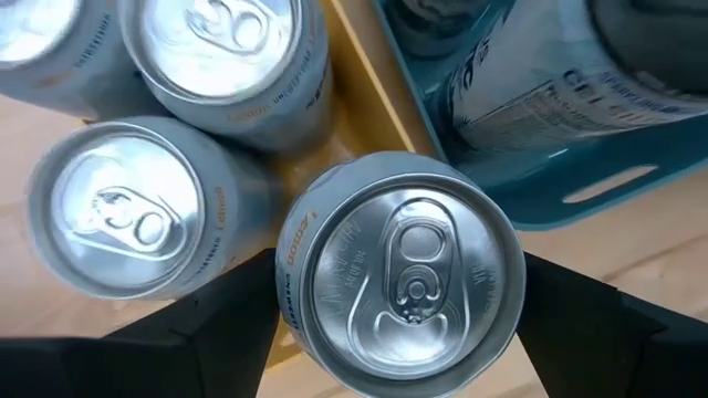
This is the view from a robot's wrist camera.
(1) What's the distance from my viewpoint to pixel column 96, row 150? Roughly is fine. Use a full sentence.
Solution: In this image, the depth of pixel column 96, row 150 is roughly 11 centimeters.
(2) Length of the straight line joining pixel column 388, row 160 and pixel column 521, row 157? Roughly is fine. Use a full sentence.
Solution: Pixel column 388, row 160 and pixel column 521, row 157 are 18 centimeters apart.
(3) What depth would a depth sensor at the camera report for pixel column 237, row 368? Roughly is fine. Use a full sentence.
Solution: Pixel column 237, row 368 has a depth from the camera of 7 centimeters.
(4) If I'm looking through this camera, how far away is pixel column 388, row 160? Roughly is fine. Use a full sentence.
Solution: Pixel column 388, row 160 is at a depth of 9 centimeters.
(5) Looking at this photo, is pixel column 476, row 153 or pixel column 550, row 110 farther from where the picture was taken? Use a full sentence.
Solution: Comparing pixel column 550, row 110 and pixel column 476, row 153, the more distant object is pixel column 476, row 153.
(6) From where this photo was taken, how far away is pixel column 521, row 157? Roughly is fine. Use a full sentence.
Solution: The depth of pixel column 521, row 157 is 23 centimeters.
